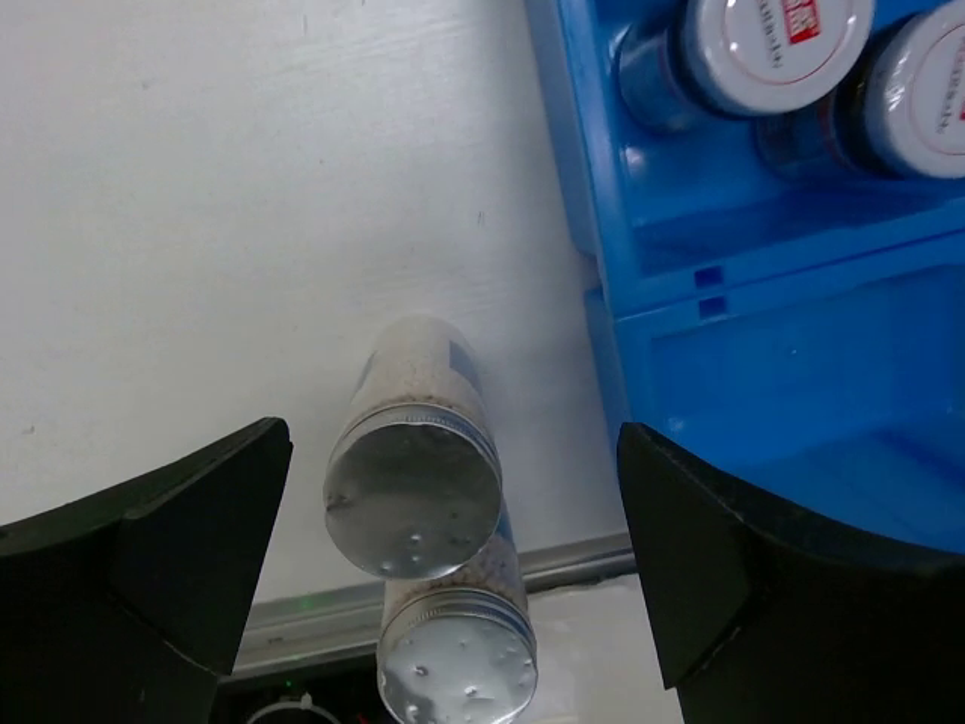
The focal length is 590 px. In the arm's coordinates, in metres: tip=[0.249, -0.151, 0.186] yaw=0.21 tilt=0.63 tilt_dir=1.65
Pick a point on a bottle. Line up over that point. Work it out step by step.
Bottle: at (735, 59)
Going straight down, the gripper lands at: (436, 343)
Gap right in the picture ≈ 0.102 m
Gap up in the picture ≈ 0.105 m
Picture right, in the arm's axes = (cos(yaw), sin(yaw)) = (cos(0.21), sin(0.21)) = (0.978, 0.208)
Picture up, in the arm's axes = (-sin(yaw), cos(yaw)) = (-0.208, 0.978)
Move = gap right · picture right + gap up · picture up = 0.102 · (0.978, 0.208) + 0.105 · (-0.208, 0.978) = (0.078, 0.124) m
Goal = tip + move = (0.249, -0.151) + (0.078, 0.124) = (0.327, -0.027) m
Distance to move = √(0.078² + 0.124²) = 0.146 m
Lined up already (within 0.02 m)? 0.146 ≥ 0.02, so no
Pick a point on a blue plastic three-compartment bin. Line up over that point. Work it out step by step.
Blue plastic three-compartment bin: at (775, 320)
Going straight down, the gripper lands at: (436, 343)
Gap right in the picture ≈ 0.190 m
Gap up in the picture ≈ -0.004 m
Picture right, in the arm's axes = (cos(yaw), sin(yaw)) = (cos(0.21), sin(0.21)) = (0.978, 0.208)
Picture up, in the arm's axes = (-sin(yaw), cos(yaw)) = (-0.208, 0.978)
Move = gap right · picture right + gap up · picture up = 0.190 · (0.978, 0.208) + (-0.004) · (-0.208, 0.978) = (0.187, 0.036) m
Goal = tip + move = (0.249, -0.151) + (0.187, 0.036) = (0.436, -0.115) m
Distance to move = √(0.187² + 0.036²) = 0.190 m
Lined up already (within 0.02 m)? 0.190 ≥ 0.02, so no
